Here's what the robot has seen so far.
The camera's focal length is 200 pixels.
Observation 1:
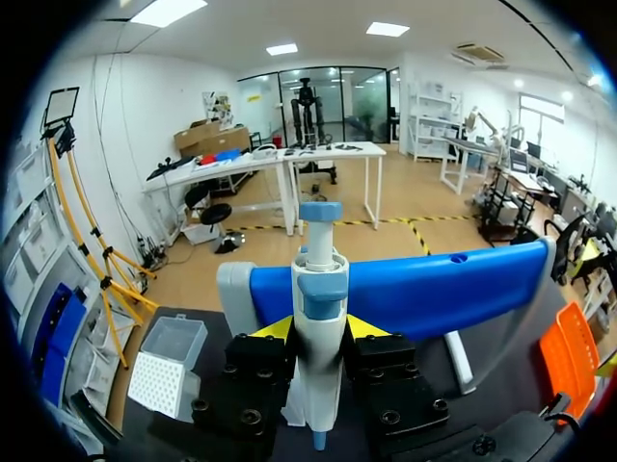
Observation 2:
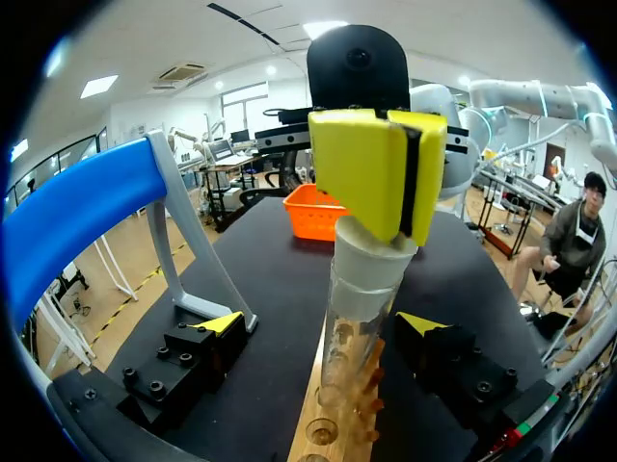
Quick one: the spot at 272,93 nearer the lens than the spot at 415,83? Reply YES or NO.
NO
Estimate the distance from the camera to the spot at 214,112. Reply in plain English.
Along the camera's viewing axis, the spot at 214,112 is 4.74 meters out.
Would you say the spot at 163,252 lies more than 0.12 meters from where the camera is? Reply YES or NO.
YES
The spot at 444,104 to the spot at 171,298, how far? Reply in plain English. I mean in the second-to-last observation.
distance from the spot at 444,104 to the spot at 171,298 is roughly 5.49 meters
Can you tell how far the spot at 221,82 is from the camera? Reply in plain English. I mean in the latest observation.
The distance between the lens and the spot at 221,82 is 3.32 meters.
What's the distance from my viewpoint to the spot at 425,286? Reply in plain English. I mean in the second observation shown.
The distance from the camera to the spot at 425,286 comes out to 0.32 meters.
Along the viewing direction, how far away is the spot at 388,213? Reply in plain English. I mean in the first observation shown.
The range from the camera to the spot at 388,213 is 2.12 meters.
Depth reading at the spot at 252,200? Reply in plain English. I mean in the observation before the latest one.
The distance between the lens and the spot at 252,200 is 2.66 meters.
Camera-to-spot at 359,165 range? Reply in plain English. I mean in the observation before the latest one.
Measured from the camera, the spot at 359,165 is 3.49 meters away.
